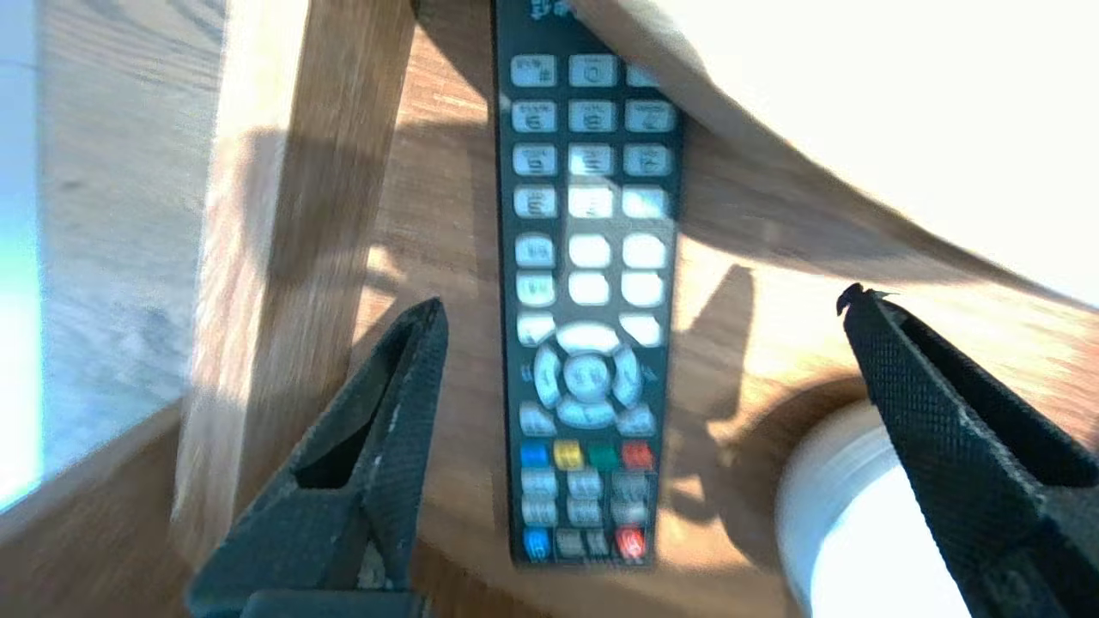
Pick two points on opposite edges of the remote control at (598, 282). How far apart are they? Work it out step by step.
True span ≈ 4.7 cm
Opposite edges: (500, 285), (672, 280)
Span in pixels = sqrt((672 - 500)^2 + (285 - 280)^2) = 172 px
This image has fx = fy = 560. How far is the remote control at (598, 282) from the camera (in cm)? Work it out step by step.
Depth = focal length * true span / span in pixels = 560 * 4.7 / 172 = 15.3 cm
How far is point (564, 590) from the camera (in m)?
0.20
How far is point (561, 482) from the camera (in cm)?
17.0
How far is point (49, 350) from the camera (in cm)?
66.2
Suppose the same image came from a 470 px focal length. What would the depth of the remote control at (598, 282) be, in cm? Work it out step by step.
Depth = focal length * true span / span in pixels = 470 * 4.7 / 172 = 12.8 cm
